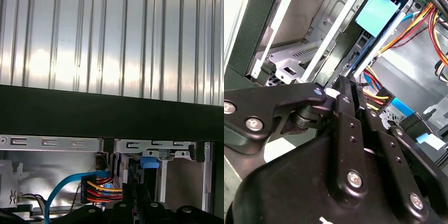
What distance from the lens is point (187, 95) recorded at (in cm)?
36.3

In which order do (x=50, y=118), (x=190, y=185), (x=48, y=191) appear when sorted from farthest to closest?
1. (x=48, y=191)
2. (x=190, y=185)
3. (x=50, y=118)

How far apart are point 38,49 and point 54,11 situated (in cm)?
7.2

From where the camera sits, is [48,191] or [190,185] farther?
[48,191]

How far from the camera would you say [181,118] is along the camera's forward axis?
166 millimetres

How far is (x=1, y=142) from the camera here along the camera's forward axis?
0.462ft

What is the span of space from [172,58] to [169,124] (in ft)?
0.787

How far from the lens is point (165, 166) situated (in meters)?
0.180

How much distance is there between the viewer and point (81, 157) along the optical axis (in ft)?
1.035

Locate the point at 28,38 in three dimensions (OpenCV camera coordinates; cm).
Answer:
(-13.6, -11.9, 31.0)

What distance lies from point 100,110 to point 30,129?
0.055 m

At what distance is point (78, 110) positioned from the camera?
0.149 metres

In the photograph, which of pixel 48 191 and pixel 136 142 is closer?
pixel 136 142

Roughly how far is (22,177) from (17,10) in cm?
26.7

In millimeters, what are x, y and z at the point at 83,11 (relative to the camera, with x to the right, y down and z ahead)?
(-49, -177, 329)

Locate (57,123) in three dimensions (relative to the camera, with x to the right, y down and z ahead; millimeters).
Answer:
(-42, 9, 145)

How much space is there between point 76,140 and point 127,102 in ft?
0.170

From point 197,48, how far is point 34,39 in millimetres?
312

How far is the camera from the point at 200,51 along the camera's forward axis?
1.227 ft

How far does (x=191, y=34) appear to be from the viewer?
372 mm

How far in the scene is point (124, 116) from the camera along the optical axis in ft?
0.511

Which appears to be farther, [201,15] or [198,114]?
[201,15]

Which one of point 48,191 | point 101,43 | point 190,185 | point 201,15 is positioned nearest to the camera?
point 190,185
